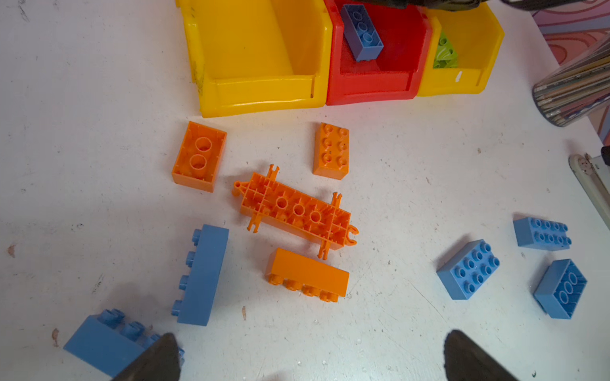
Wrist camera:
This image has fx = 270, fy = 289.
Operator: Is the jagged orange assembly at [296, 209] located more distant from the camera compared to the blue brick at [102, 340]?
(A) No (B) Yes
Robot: (B)
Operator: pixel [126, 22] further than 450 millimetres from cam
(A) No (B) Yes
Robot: (A)
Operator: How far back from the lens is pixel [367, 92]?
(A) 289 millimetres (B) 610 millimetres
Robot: (A)
